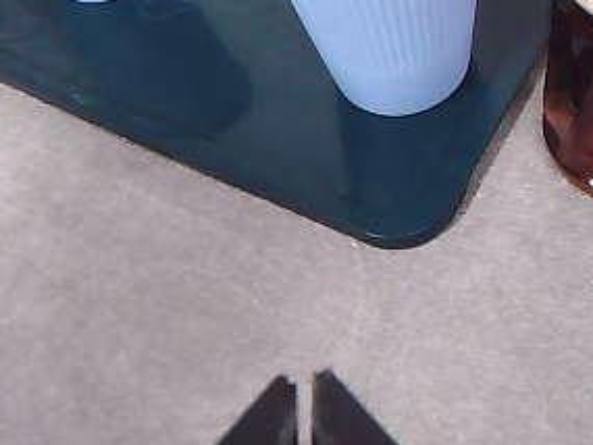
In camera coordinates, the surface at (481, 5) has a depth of 0.389 metres.
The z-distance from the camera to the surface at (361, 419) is 0.108 metres.
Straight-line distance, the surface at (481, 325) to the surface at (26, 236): 0.185 metres.
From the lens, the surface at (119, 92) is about 0.405 metres away.
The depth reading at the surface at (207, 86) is 0.396 metres.
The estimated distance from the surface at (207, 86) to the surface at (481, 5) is 0.121 metres.
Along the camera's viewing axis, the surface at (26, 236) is 0.382 metres out.
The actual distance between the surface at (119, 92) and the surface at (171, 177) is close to 0.052 metres.
